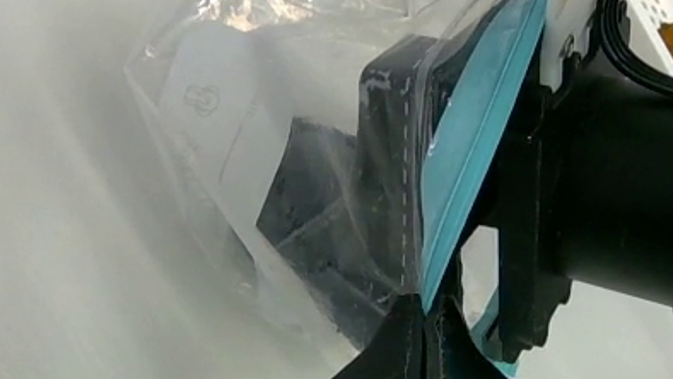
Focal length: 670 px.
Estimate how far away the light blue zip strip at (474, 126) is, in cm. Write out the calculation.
Physical size ≈ 1.3 cm
Edge pixels: (444, 114), (501, 137)
Size in the image = sqrt((501 - 444)^2 + (137 - 114)^2) = 61 px
Distance from the camera = focal length * physical size / size in the image = 670 * 1.3 / 61 = 14.3 cm
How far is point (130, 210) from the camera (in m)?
0.235
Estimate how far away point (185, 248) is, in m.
0.243
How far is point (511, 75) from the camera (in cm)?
14.1
